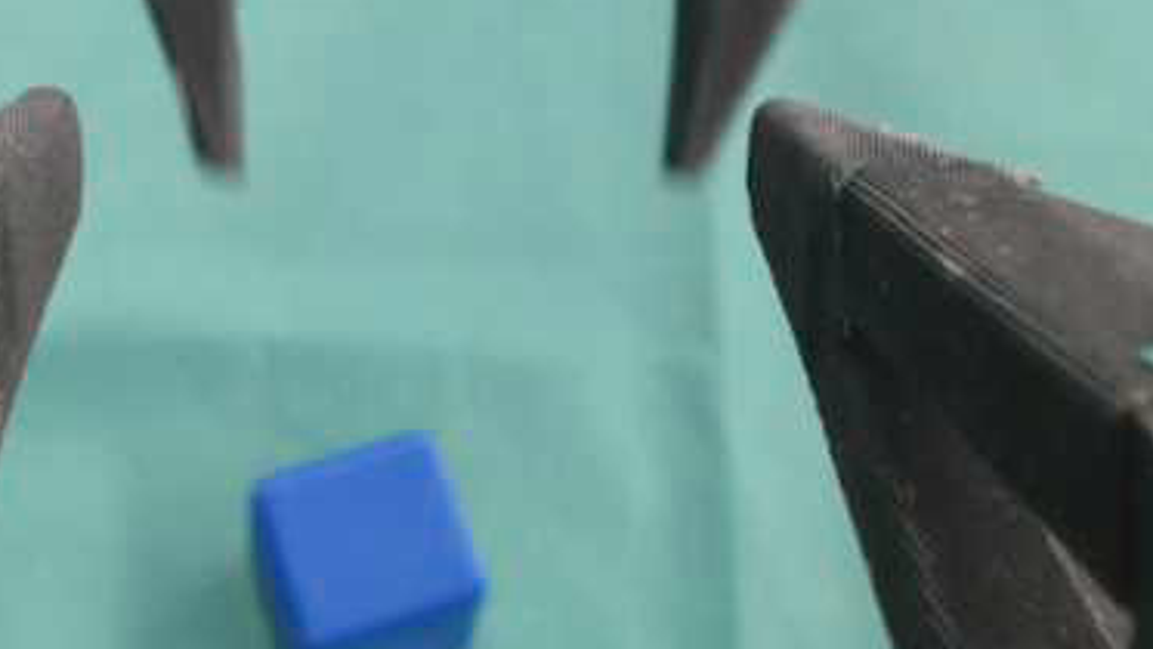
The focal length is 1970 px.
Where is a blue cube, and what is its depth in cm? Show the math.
Location: (366, 564)
Edge pixels: (265, 598), (469, 536)
Size in the image = sqrt((469 - 265)**2 + (598 - 536)**2) = 213 px
Actual size ~ 4.3 cm
Distance = focal length * actual size / size in the image = 1970 * 4.3 / 213 = 39.8 cm
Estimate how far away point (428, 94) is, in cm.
51.1
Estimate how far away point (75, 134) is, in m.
0.166
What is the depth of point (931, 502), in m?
0.133
